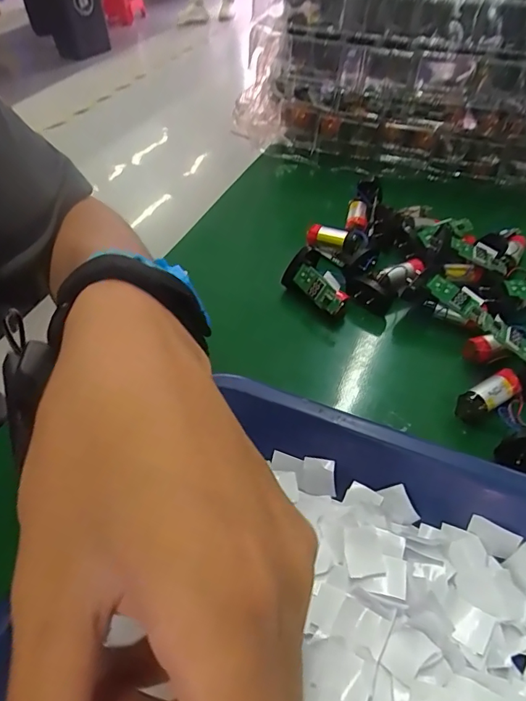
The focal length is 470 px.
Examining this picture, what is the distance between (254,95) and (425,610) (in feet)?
1.459

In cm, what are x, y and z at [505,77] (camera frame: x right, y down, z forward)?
(17.9, -20.1, 34.5)

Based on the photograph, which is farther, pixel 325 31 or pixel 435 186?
pixel 435 186

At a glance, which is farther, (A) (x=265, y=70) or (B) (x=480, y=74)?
(A) (x=265, y=70)

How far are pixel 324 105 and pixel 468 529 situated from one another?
0.358 m

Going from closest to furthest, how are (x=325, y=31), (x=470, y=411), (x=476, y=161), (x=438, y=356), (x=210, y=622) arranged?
(x=210, y=622) < (x=470, y=411) < (x=438, y=356) < (x=325, y=31) < (x=476, y=161)

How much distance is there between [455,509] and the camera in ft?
0.669

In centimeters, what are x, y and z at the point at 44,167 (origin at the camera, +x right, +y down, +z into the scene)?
(-13.1, -11.0, 28.1)

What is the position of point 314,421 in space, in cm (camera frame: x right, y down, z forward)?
(2.4, 3.3, 22.1)

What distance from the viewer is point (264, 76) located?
421 mm

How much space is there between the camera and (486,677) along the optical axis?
0.542 feet

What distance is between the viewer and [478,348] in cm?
27.3

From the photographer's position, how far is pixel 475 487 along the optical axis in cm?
20.0

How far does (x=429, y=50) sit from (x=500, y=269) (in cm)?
18.2

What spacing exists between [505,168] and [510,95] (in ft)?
0.208

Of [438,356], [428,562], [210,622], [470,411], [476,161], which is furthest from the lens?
[476,161]

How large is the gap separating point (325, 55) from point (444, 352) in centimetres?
25.7

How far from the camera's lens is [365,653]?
0.546 feet

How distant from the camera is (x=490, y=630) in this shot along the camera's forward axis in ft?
0.588

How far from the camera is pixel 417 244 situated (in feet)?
1.093

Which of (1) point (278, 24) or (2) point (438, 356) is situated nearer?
(2) point (438, 356)

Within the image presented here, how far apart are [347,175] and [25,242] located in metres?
0.301

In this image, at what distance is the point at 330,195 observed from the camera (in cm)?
44.8
